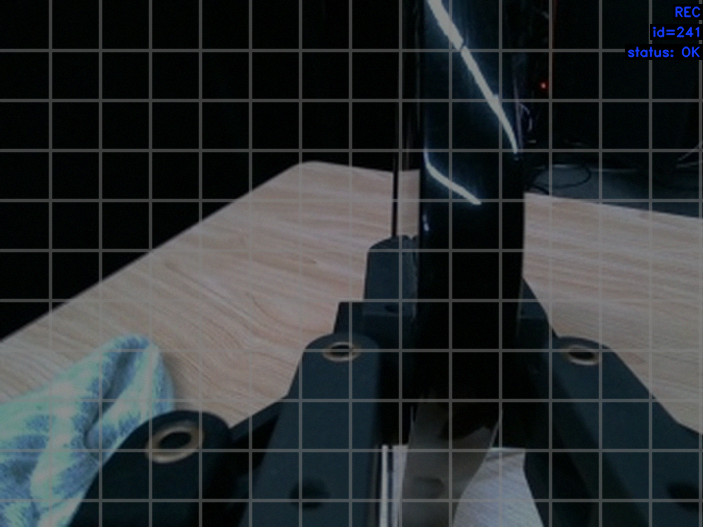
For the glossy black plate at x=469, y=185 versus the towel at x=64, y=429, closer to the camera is the glossy black plate.
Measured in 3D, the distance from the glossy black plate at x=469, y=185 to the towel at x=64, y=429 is 275 millimetres.
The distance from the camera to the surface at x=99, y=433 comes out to 269 millimetres.
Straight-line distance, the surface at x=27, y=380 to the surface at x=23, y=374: 11 millimetres.
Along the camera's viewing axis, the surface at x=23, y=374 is 370 millimetres out.
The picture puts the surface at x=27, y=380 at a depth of 362 millimetres.
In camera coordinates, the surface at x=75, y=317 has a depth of 421 millimetres.
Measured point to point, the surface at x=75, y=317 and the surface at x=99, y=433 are 185 millimetres apart.
